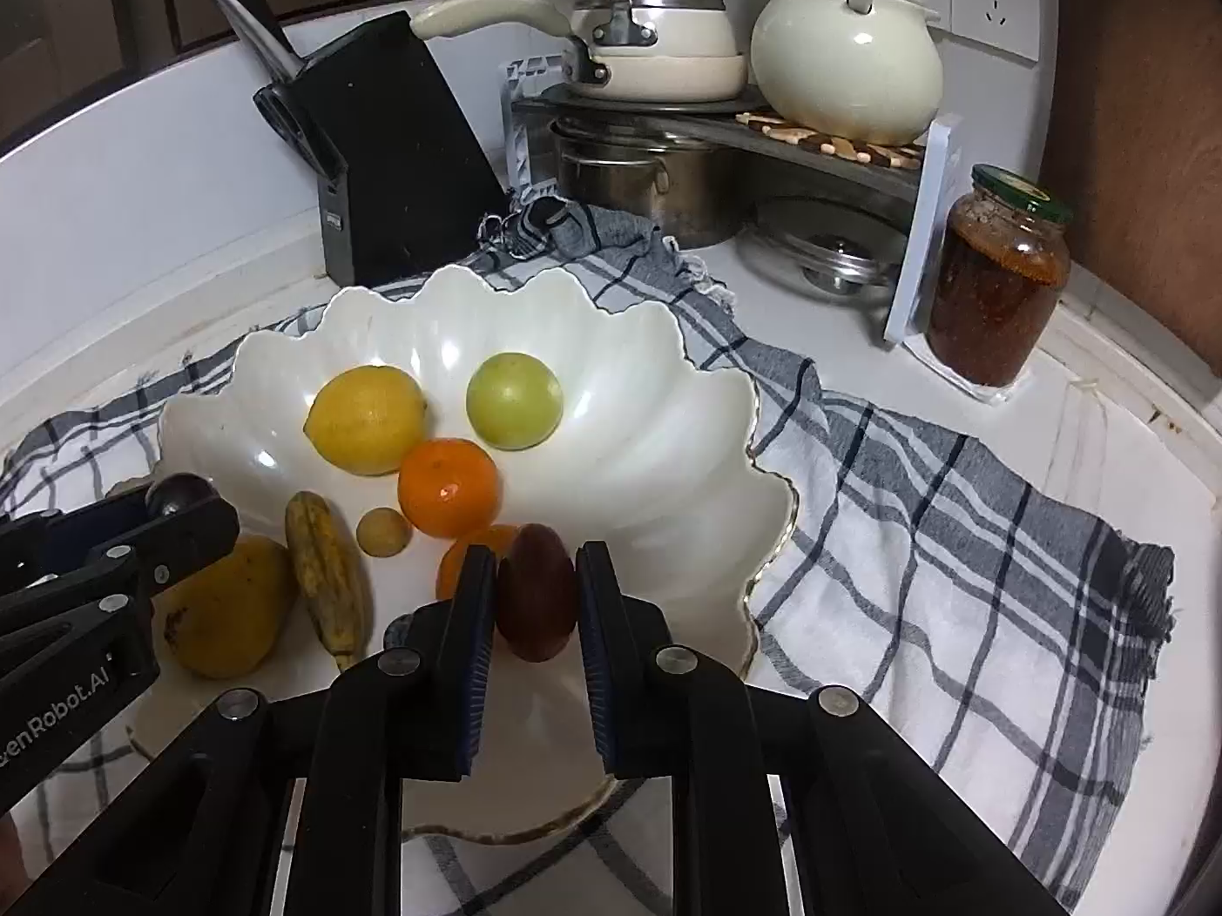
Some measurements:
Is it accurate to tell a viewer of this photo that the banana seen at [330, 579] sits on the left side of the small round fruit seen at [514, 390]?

Yes

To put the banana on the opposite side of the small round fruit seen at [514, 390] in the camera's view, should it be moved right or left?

Right

